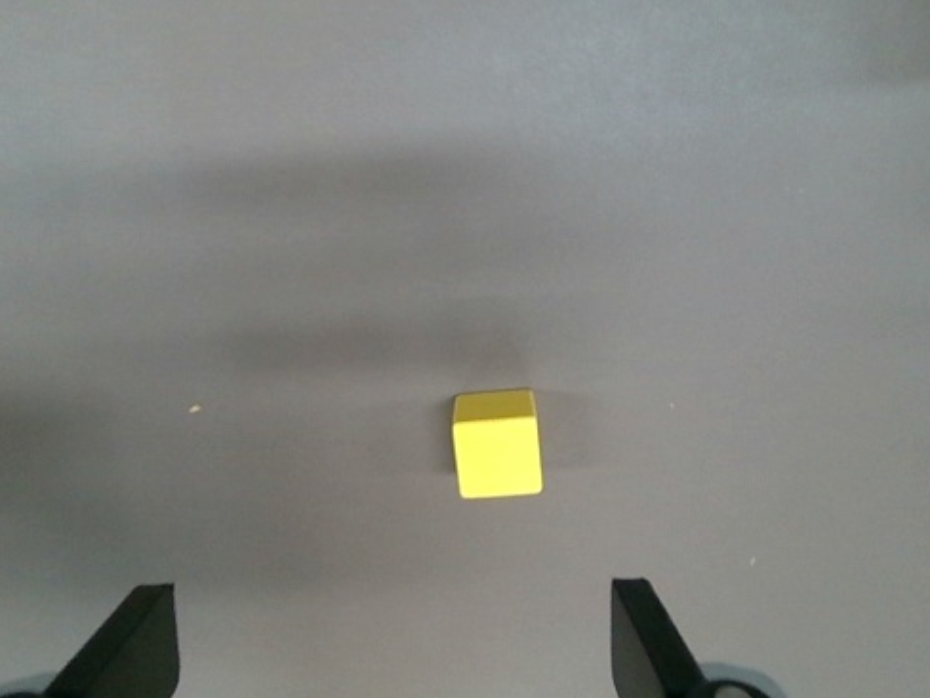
State whether the block appears left or right of the gripper.
a. left
b. right
=> b.
What's the distance to the block from the camera position?
a. 836 millimetres
b. 439 millimetres
=> b.
